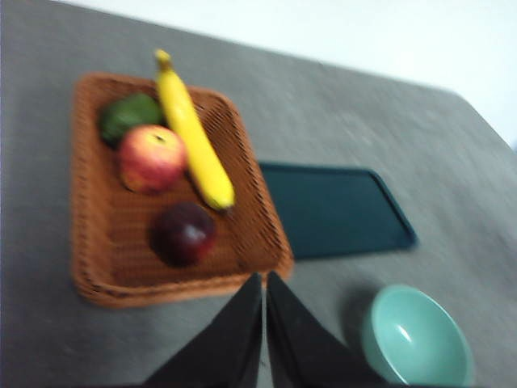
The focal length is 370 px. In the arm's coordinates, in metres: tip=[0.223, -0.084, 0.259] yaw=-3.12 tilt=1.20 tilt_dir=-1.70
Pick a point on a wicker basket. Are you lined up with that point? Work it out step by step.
Wicker basket: pixel (97, 271)
Going straight down, the gripper lands: below the picture
Gap right in the picture ≈ -0.077 m
Gap up in the picture ≈ 0.104 m
Picture right, in the arm's axes = (cos(yaw), sin(yaw)) = (cos(-3.12), sin(-3.12)) = (-1.000, -0.022)
Picture up, in the arm's axes = (-sin(yaw), cos(yaw)) = (0.022, -1.000)
Move = gap right · picture right + gap up · picture up = -0.077 · (-1.000, -0.022) + 0.104 · (0.022, -1.000) = (0.079, -0.102) m
Goal = tip + move = (0.223, -0.084) + (0.079, -0.102) = (0.302, -0.186) m
Length of the move = √(0.079² + (-0.102)²) = 0.129 m
Lined up (within 0.02 m)? 0.129 ≥ 0.02, so no
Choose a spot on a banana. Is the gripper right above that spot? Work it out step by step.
Banana: pixel (191, 133)
Going straight down, the gripper lands: below the picture
Gap right in the picture ≈ -0.032 m
Gap up in the picture ≈ 0.296 m
Picture right, in the arm's axes = (cos(yaw), sin(yaw)) = (cos(-3.12), sin(-3.12)) = (-1.000, -0.022)
Picture up, in the arm's axes = (-sin(yaw), cos(yaw)) = (0.022, -1.000)
Move = gap right · picture right + gap up · picture up = -0.032 · (-1.000, -0.022) + 0.296 · (0.022, -1.000) = (0.039, -0.295) m
Goal = tip + move = (0.223, -0.084) + (0.039, -0.295) = (0.262, -0.379) m
Length of the move = √(0.039² + (-0.295)²) = 0.298 m
Lined up (within 0.02 m)? 0.298 ≥ 0.02, so no
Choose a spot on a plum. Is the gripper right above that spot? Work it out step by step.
Plum: pixel (183, 234)
Going straight down, the gripper lands: below the picture
Gap right in the picture ≈ -0.017 m
Gap up in the picture ≈ 0.151 m
Picture right, in the arm's axes = (cos(yaw), sin(yaw)) = (cos(-3.12), sin(-3.12)) = (-1.000, -0.022)
Picture up, in the arm's axes = (-sin(yaw), cos(yaw)) = (0.022, -1.000)
Move = gap right · picture right + gap up · picture up = -0.017 · (-1.000, -0.022) + 0.151 · (0.022, -1.000) = (0.020, -0.151) m
Goal = tip + move = (0.223, -0.084) + (0.020, -0.151) = (0.243, -0.235) m
Length of the move = √(0.020² + (-0.151)²) = 0.152 m
Lined up (within 0.02 m)? 0.152 ≥ 0.02, so no
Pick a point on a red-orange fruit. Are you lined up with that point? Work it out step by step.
Red-orange fruit: pixel (150, 158)
Going straight down, the gripper lands: below the picture
Gap right in the picture ≈ -0.065 m
Gap up in the picture ≈ 0.223 m
Picture right, in the arm's axes = (cos(yaw), sin(yaw)) = (cos(-3.12), sin(-3.12)) = (-1.000, -0.022)
Picture up, in the arm's axes = (-sin(yaw), cos(yaw)) = (0.022, -1.000)
Move = gap right · picture right + gap up · picture up = -0.065 · (-1.000, -0.022) + 0.223 · (0.022, -1.000) = (0.070, -0.222) m
Goal = tip + move = (0.223, -0.084) + (0.070, -0.222) = (0.293, -0.306) m
Length of the move = √(0.070² + (-0.222)²) = 0.233 m
Lined up (within 0.02 m)? 0.233 ≥ 0.02, so no
